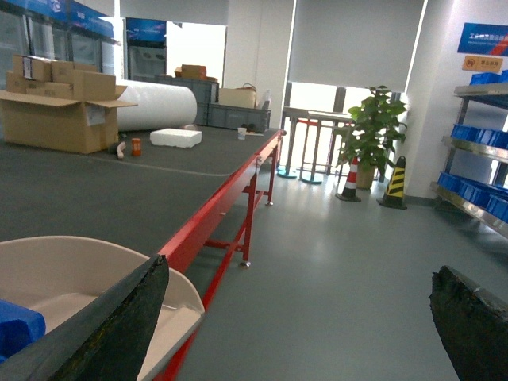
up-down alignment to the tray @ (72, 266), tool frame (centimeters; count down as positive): 13.1
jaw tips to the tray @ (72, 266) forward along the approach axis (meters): 0.139
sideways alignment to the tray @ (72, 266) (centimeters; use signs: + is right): -18.3
